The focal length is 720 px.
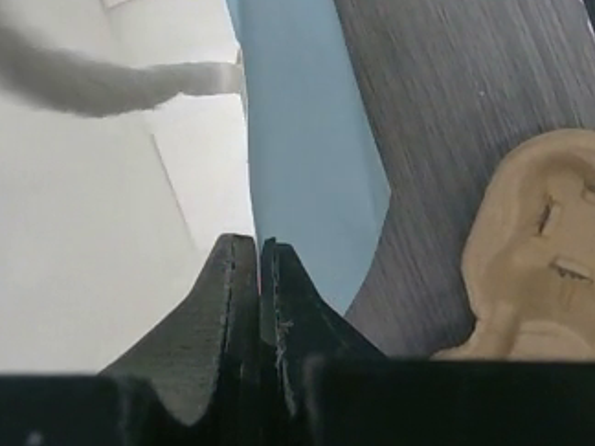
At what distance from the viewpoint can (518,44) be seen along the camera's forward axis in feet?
1.142

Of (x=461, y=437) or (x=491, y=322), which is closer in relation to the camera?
(x=461, y=437)

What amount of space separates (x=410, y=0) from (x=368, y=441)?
0.351 metres

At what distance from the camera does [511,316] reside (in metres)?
0.345

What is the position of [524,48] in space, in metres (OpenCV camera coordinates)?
(0.110, -0.085, 0.348)

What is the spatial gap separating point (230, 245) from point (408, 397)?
4.18 inches

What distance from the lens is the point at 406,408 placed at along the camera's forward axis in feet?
0.113

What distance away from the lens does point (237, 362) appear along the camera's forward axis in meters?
0.087

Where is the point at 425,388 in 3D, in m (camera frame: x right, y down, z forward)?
(0.006, 0.008, 0.034)

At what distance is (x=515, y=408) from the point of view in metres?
0.035

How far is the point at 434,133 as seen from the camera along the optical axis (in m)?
0.372

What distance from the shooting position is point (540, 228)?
36.5cm

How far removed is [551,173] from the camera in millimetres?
343

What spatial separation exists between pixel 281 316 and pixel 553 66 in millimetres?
289

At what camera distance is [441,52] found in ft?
1.183

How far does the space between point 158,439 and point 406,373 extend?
0.015 metres

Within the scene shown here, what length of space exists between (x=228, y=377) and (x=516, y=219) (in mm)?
272

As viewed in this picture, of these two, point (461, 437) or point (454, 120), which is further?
point (454, 120)

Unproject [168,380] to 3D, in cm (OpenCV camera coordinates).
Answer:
(-1.4, 1.7, 7.9)
